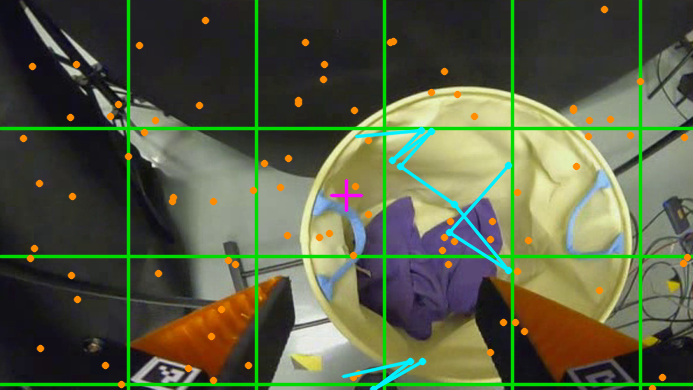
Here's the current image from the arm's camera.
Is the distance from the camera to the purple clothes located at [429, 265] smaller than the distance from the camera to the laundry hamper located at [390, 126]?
no

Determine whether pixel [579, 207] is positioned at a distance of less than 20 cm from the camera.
no

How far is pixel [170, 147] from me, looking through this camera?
around 85.2 cm

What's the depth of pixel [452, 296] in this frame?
around 57.1 cm

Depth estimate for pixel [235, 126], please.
around 54.0 cm

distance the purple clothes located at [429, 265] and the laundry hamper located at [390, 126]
around 31.9 cm

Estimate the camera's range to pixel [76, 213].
around 41.3 cm

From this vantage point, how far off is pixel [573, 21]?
around 42.2 cm

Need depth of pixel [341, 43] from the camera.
around 41.6 cm

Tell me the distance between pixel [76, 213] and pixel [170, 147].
around 47.4 cm

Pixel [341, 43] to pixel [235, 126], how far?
around 22.5 cm

